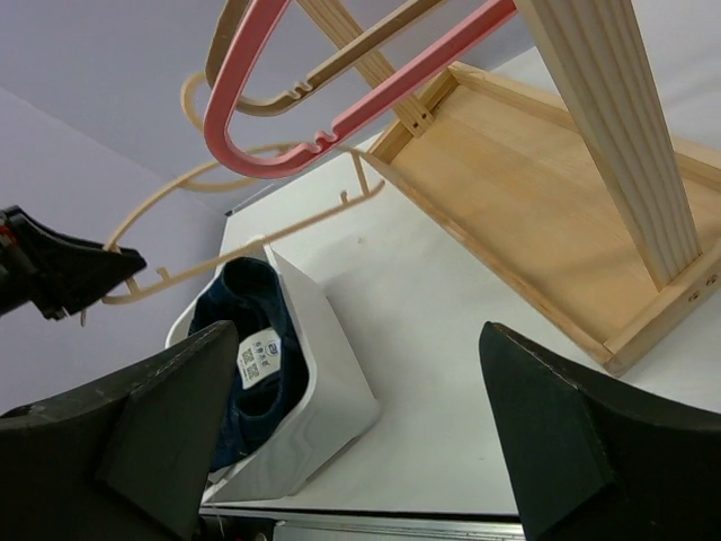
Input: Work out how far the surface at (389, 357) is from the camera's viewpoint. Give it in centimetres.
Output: About 66.5 cm.
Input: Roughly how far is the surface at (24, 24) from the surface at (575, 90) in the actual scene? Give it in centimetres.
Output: About 96.7 cm.
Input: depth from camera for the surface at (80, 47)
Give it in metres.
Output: About 0.830 m.
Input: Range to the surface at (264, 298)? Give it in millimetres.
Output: About 613 mm.
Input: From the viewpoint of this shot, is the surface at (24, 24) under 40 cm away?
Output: No.
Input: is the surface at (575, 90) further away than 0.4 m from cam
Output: No.
